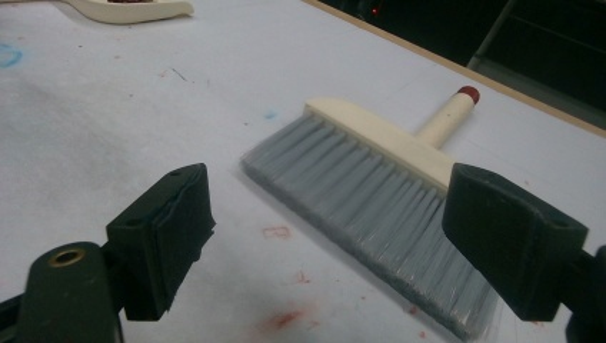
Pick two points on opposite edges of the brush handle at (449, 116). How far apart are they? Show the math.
Actual size ≈ 2.0 cm
Endpoints: (441, 108), (459, 125)
Apparent size = √((459 − 441)² + (125 − 108)²) = 25 px
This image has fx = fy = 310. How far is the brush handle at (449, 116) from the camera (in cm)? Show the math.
Distance = focal length × actual size / apparent size = 310 × 2.0 / 25 = 24.8 cm
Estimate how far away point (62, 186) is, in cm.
15.8
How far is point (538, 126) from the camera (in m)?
0.325
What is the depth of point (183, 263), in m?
0.079
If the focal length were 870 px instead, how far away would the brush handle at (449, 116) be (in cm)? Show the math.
Distance = focal length × actual size / apparent size = 870 × 2.0 / 25 = 69.6 cm
